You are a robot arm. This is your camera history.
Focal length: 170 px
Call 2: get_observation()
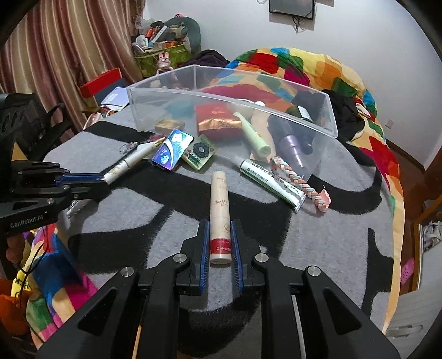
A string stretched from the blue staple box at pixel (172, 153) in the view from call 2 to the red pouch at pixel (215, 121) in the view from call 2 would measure 56 mm.
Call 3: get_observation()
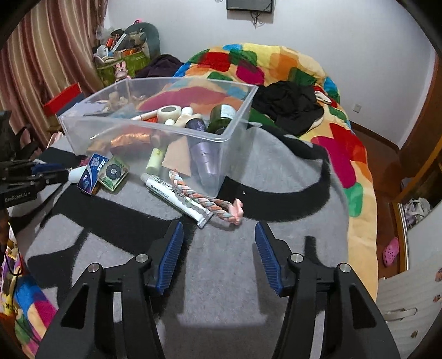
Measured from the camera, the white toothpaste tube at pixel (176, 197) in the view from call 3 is 149 mm away.
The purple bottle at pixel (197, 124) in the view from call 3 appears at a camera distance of 194 mm.
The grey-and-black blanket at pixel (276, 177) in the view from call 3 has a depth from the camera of 188 mm.
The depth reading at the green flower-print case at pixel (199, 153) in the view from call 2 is 177 mm.
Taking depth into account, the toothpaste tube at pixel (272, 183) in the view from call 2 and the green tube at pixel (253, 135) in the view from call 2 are 49 mm apart.
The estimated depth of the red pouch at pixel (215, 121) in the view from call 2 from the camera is 163 mm.
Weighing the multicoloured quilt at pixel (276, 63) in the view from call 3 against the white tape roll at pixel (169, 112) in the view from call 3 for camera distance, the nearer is the white tape roll.
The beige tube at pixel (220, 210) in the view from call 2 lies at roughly 128 mm from the camera.
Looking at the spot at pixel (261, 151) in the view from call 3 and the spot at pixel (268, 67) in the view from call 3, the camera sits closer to the spot at pixel (261, 151) in the view from call 3.
